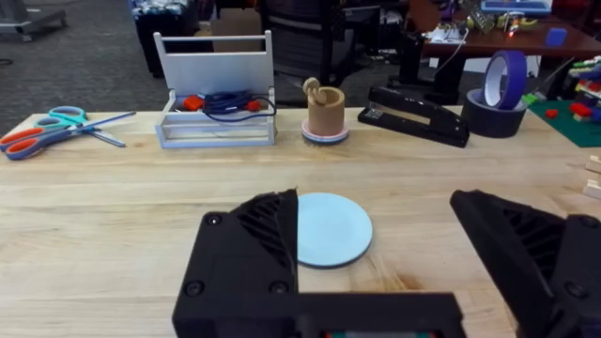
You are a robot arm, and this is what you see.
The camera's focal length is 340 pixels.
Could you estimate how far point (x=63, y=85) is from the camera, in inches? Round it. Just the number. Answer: 118
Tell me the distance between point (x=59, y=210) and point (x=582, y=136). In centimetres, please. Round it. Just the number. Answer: 79
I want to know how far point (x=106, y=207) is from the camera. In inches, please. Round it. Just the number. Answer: 17
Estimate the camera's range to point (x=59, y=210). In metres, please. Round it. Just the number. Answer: 0.44
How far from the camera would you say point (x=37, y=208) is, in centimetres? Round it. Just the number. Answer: 44
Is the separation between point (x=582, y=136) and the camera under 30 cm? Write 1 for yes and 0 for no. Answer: 0
